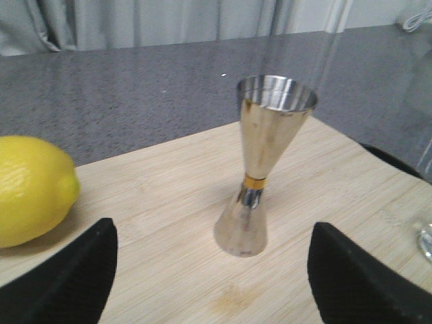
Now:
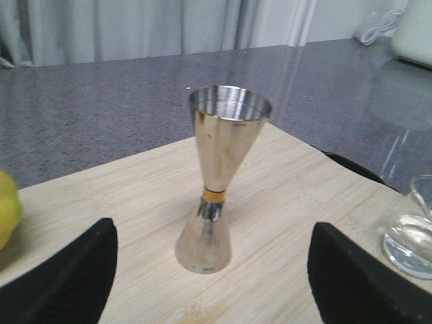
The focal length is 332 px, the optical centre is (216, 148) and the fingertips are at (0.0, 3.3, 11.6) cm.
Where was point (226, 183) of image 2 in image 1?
[267, 171]
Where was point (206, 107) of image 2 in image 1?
[253, 96]
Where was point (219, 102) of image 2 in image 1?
[264, 91]
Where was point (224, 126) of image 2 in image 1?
[270, 116]
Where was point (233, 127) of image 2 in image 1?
[279, 117]
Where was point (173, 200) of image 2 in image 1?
[211, 184]
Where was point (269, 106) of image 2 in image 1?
[315, 97]
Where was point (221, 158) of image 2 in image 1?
[264, 147]
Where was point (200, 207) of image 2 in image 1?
[240, 193]
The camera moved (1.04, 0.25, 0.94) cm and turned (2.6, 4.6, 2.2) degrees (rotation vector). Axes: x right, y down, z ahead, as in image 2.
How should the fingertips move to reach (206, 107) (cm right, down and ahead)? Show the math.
In image 1: (253, 96)
Lens distortion: small
With the camera's turn undone = (253, 96) rotated by (-2.6, -4.6, -2.2) degrees = (224, 111)
Shift in x = 224 - 206 = 18 px
Pixels from centre = 224 - 216 = 8 px
Depth = (focal length * move right - pixels from centre * move ahead) / shift = (332 * 1.04 - 8 * 0.94) / 18 = (345.28 - 7.52) / 18 = 337.76 / 18 = 18.8 cm
Right of the camera = (x - centre x) * depth / focal length = (206 - 216) * 18.8 / 332 = -0.6 cm
Down from the camera = (y - centre y) * depth / focal length = (107 - 148) * 18.8 / 332 = -2.3 cm
Offset = (right, down, depth) - fingertips = (-0.6, -2.3, 18.8) - (0.0, 3.3, 11.6) = (-0.6, -5.6, 7.2) cm
Between the fingers? no
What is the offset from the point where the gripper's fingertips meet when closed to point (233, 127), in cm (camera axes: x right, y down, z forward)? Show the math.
In image 1: (279, 117)
Lens distortion: small
With the camera's turn undone = (279, 117) rotated by (-2.6, -4.6, -2.2) degrees = (251, 131)
Shift in x = 251 - 233 = 18 px
Pixels from centre = 251 - 216 = 35 px
Depth = (focal length * move right - pixels from centre * move ahead) / shift = (332 * 1.04 - 35 * 0.94) / 18 = (345.28 - 32.9) / 18 = 312.38 / 18 = 17.4 cm
Right of the camera = (x - centre x) * depth / focal length = (233 - 216) * 17.4 / 332 = 0.9 cm
Down from the camera = (y - centre y) * depth / focal length = (127 - 148) * 17.4 / 332 = -1.1 cm
Offset = (right, down, depth) - fingertips = (0.9, -1.1, 17.4) - (0.0, 3.3, 11.6) = (0.9, -4.4, 5.8) cm
Between the fingers? no
